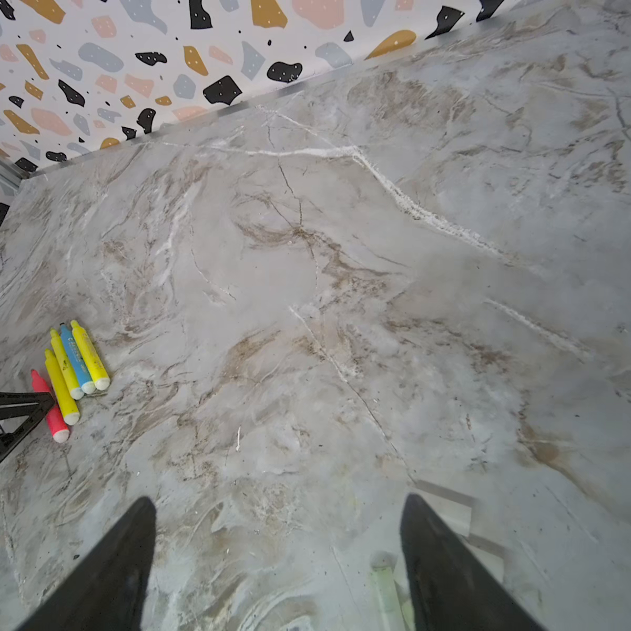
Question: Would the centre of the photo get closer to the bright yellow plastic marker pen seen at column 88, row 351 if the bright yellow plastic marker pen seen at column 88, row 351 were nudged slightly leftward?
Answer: no

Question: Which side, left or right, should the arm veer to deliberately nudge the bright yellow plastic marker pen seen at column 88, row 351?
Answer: left

